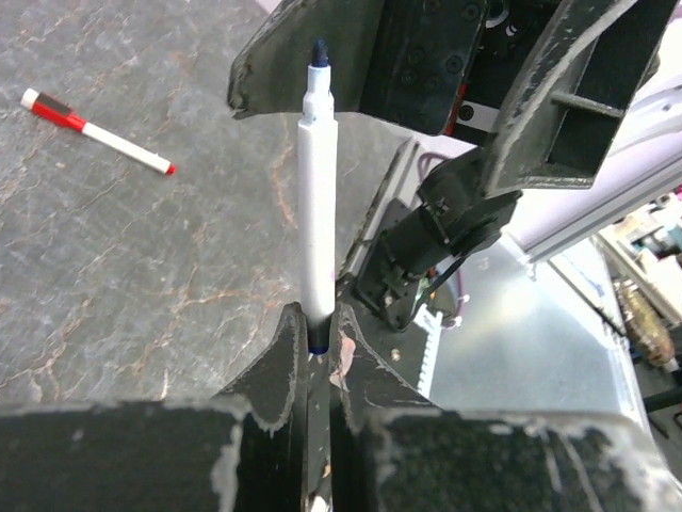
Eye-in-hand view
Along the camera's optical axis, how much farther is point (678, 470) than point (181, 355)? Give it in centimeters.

264.3

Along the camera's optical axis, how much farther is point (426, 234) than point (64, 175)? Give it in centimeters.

15.5

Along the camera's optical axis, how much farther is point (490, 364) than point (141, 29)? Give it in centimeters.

8.9

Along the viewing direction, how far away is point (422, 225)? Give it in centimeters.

47.2

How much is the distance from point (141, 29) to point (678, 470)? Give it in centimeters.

375.8

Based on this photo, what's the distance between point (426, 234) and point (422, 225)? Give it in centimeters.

1.0

